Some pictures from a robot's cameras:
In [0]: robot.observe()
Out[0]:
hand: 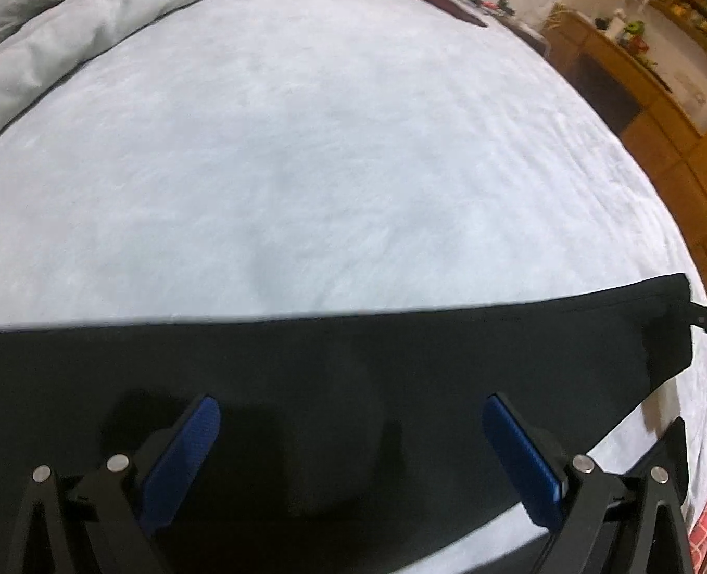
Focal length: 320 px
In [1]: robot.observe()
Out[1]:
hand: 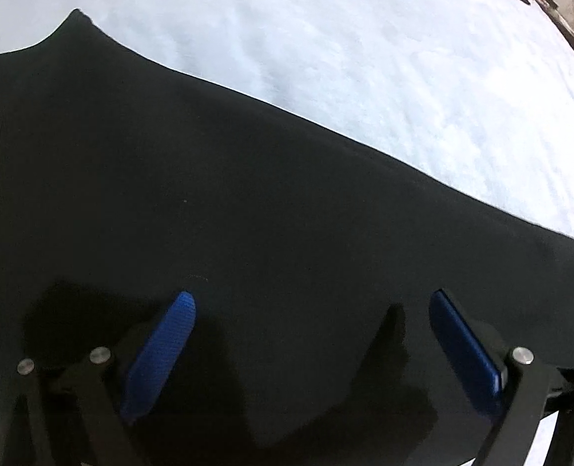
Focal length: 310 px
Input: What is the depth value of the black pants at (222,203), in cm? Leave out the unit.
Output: 14.6
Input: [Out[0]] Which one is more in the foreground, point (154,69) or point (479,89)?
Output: point (154,69)
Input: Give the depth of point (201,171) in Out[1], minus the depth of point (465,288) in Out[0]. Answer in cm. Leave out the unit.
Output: -6.5
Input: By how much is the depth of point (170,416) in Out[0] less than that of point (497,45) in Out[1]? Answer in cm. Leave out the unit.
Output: 20.1
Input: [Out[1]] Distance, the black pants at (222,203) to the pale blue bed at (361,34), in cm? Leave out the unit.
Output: 22.8
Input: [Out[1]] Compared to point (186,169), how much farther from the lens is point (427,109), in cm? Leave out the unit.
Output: 7.0
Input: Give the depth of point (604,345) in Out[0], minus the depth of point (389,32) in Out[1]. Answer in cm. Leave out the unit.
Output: -4.9
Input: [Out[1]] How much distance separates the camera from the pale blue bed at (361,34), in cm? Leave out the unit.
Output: 24.5
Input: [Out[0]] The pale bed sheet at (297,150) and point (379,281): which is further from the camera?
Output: pale bed sheet at (297,150)
